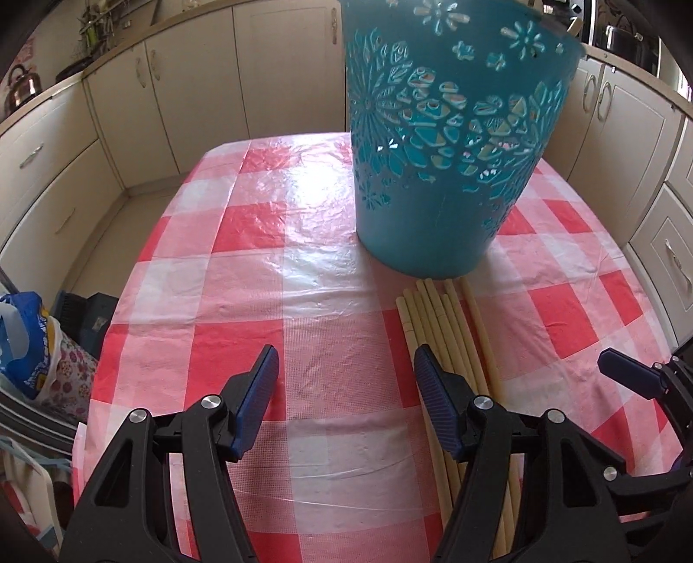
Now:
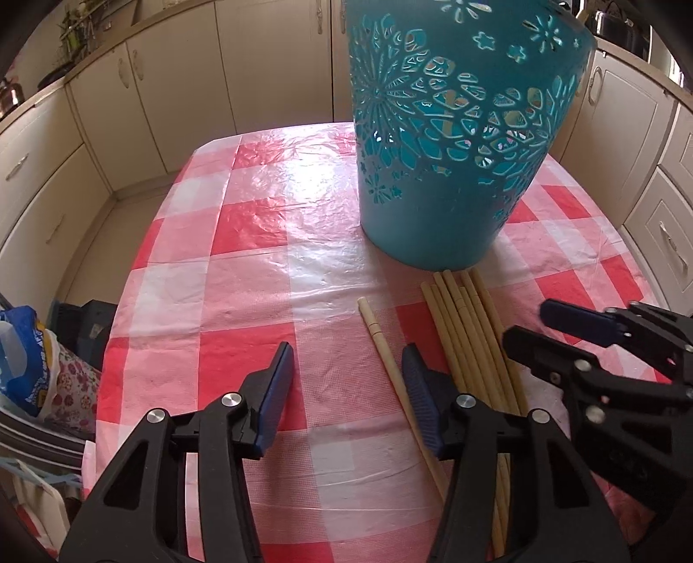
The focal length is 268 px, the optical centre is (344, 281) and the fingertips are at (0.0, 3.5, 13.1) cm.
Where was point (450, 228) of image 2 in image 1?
[437, 235]
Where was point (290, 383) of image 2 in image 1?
[274, 379]
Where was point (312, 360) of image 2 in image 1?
[297, 356]
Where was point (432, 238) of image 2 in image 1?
[420, 245]
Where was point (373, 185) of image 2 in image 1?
[366, 192]
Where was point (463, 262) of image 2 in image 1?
[453, 271]
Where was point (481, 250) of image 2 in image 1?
[472, 259]
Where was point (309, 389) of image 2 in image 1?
[292, 384]
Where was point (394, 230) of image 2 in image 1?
[385, 236]
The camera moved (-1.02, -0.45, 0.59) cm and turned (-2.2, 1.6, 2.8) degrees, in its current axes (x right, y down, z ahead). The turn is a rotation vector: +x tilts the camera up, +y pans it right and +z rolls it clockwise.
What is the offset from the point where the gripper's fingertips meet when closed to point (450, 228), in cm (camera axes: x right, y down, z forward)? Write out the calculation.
Same point in image 1: (437, 235)
Lens distortion: too large to triangulate
Depth by eye ≈ 12.9 cm
Right of the camera ≈ 5.5 cm
Down from the camera ≈ -2.8 cm
From the fingertips = (right, down, depth) - fingertips = (5.5, -2.8, 12.9) - (0.0, 3.5, 13.1) = (5.5, -6.3, -0.2) cm
If I closed now, would that point be between the fingertips? no
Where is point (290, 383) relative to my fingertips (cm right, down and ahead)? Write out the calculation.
Same point in image 1: (274, 379)
Lens distortion: small
With the camera's turn undone = (274, 379) rotated by (2.2, -1.6, -2.8) degrees = (272, 372)
Shift in x = 272 - 290 = -18 px
Pixels from centre = 272 - 344 = -72 px
Depth = (focal length · move right - pixels from centre · move ahead) / shift = (268 · (-1.02) - (-72) · 0.59) / (-18) = (-273.36 - (-42.48)) / (-18) = -230.88 / (-18) = 12.8 cm
Right of the camera ≈ -2.8 cm
Down from the camera ≈ 5.2 cm
From the fingertips = (right, down, depth) - fingertips = (-2.8, 5.2, 12.8) - (0.0, 3.5, 13.1) = (-2.8, 1.7, -0.3) cm
If I closed now, would that point be between the fingertips? maybe
